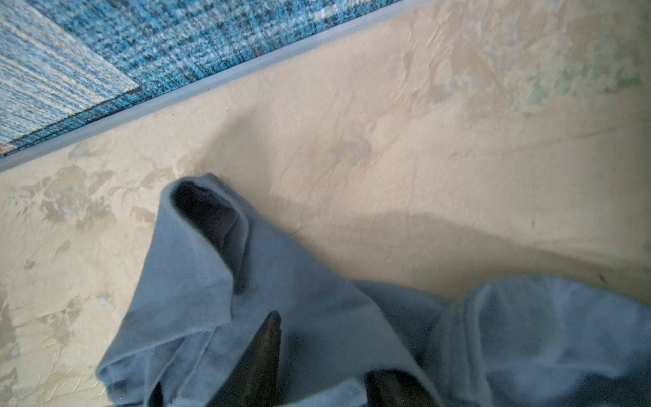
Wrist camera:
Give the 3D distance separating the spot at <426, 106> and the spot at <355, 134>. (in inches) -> From the spot at <426, 106> to the spot at <355, 134> it is 1.7 in.
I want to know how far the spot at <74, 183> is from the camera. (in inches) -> From the viewpoint of this photo, the spot at <74, 183> is 6.5 in away.
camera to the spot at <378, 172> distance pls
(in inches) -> The spot at <378, 172> is at a depth of 5.1 in.
